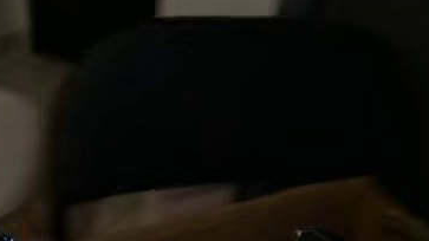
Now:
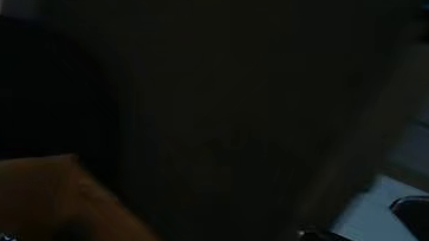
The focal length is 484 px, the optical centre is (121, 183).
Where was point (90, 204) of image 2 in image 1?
[402, 240]
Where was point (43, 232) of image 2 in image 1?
out of view
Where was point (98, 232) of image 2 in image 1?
out of view
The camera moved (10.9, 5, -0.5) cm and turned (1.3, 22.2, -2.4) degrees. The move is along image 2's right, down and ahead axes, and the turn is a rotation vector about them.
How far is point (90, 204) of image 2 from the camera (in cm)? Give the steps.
In image 1: (402, 240)
Lens distortion: small
Corrected for the turn = (402, 240) rotated by (-1.3, -22.2, 2.4) degrees = (187, 250)
Parallax in x = 187 - 90 = 97 px
Pixels from centre = 187 - 121 = 66 px
Depth = (focal length * move right - pixels from centre * move ahead) / parallax = (484 * 10.9 - 66 * (-0.5)) / 97 = (5275.6 - (-33)) / 97 = 5308.6 / 97 = 54.7 cm
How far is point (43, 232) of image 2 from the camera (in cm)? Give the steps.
In image 1: out of view, so can't triangulate
Depth by eye ~ 58.9 cm
